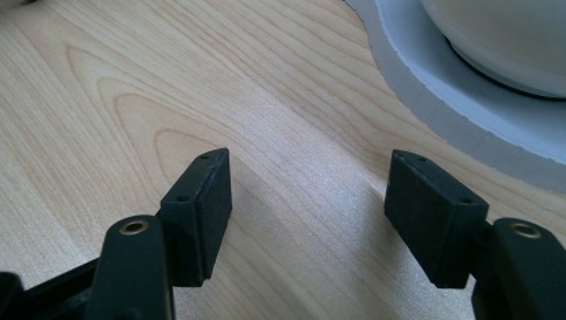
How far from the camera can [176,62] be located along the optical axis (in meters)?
0.14

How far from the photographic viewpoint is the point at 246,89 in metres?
0.13

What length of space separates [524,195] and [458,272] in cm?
6.4

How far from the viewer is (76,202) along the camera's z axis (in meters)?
0.11

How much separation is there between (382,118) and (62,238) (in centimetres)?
12.8

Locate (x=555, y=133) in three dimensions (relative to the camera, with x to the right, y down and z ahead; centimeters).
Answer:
(9.8, -0.9, 10.6)

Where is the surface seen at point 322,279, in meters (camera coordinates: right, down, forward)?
(0.012, 0.038, 0.094)

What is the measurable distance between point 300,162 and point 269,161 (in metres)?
0.01

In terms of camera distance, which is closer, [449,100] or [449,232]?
[449,232]

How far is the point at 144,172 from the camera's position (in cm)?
11.3

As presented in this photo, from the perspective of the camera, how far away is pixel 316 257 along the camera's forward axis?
0.321 ft

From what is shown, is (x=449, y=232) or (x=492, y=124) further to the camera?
(x=492, y=124)

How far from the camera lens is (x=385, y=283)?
3.69 inches

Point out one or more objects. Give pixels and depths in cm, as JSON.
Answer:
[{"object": "bowl", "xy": [517, 39], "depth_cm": 8.1}]

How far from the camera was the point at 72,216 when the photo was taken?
0.10m

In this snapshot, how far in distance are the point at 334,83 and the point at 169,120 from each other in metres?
0.07

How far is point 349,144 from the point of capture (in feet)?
0.39

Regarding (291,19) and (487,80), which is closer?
(487,80)
